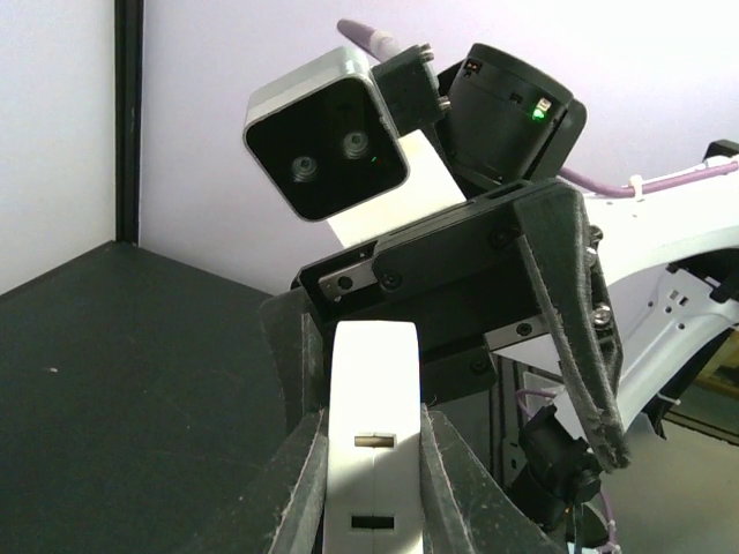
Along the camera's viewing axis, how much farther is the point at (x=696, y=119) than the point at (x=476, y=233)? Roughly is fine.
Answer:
449 millimetres.
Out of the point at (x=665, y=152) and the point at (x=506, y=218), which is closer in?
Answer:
The point at (x=506, y=218).
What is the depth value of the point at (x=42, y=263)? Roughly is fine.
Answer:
701 millimetres.
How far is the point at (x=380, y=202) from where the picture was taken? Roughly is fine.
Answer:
171 millimetres.
